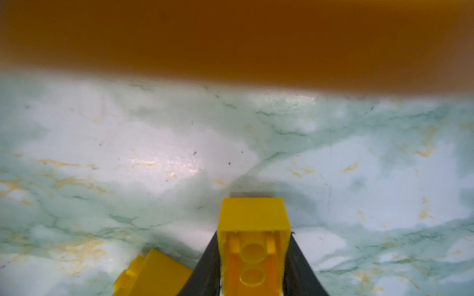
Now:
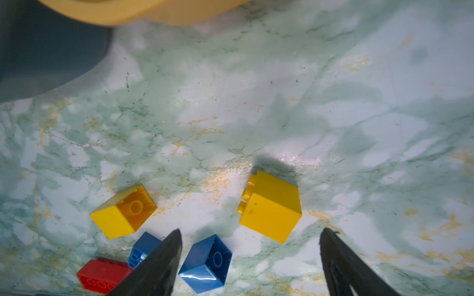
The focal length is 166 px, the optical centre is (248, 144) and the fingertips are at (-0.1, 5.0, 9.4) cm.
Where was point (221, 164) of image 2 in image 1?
[94, 230]
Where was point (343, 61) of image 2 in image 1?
[287, 162]
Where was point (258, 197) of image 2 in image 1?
out of view
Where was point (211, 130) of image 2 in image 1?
[84, 183]
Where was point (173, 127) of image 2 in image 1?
[7, 158]
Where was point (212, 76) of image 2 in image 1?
[100, 109]
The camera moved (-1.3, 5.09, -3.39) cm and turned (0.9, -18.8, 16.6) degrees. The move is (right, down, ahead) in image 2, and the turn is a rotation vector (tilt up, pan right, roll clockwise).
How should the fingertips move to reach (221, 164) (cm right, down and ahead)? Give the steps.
Same point in image 1: (94, 230)
Lens distortion: small
Corrected for the turn = (94, 230) rotated by (-0.9, 18.8, -16.6) degrees = (196, 244)
Disparity in y = 244 - 164 = 80 px
Pixels from centre = 244 - 144 = 100 px
Depth = (focal length * move down - pixels from centre * move ahead) / disparity = (166 * 5.09 - 100 * (-3.39)) / 80 = (844.94 - (-339)) / 80 = 1183.94 / 80 = 14.8 cm
Right of the camera = (x - centre x) * depth / focal length = (221 - 248) * 14.8 / 166 = -2.4 cm
Down from the camera = (y - centre y) * depth / focal length = (164 - 144) * 14.8 / 166 = 1.8 cm
From the fingertips = (right, down, depth) - fingertips = (-2.4, 1.8, 14.8) - (-0.1, 5.0, 9.4) = (-2.3, -3.2, 5.4) cm
Would the fingertips close on that exact spot? no
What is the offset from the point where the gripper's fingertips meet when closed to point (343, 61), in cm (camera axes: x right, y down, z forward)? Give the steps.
Same point in image 1: (287, 162)
Lens distortion: small
Corrected for the turn = (287, 162) rotated by (-0.9, 18.8, -16.6) degrees = (356, 145)
Disparity in y = 145 - 61 = 84 px
Pixels from centre = 145 - 144 = 1 px
Depth = (focal length * move down - pixels from centre * move ahead) / disparity = (166 * 5.09 - 1 * (-3.39)) / 84 = (844.94 - (-3.39)) / 84 = 848.33 / 84 = 10.1 cm
Right of the camera: about 5.7 cm
Down from the camera: about -4.8 cm
From the fingertips = (right, down, depth) - fingertips = (5.7, -4.8, 10.1) - (-0.1, 5.0, 9.4) = (5.8, -9.8, 0.7) cm
Would the fingertips close on that exact spot? no
